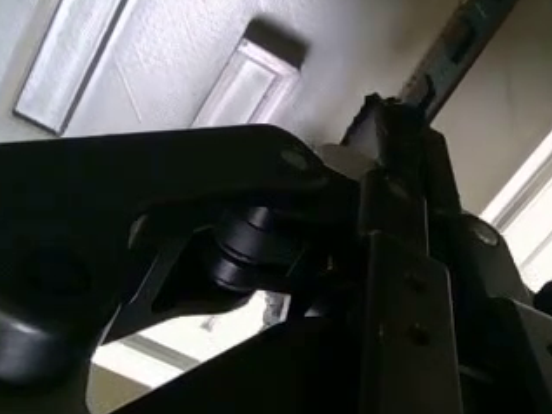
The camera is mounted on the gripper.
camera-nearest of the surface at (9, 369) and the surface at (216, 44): The surface at (9, 369).
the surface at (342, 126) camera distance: 20 centimeters.
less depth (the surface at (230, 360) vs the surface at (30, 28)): The surface at (230, 360).
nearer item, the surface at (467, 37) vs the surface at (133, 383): The surface at (467, 37).
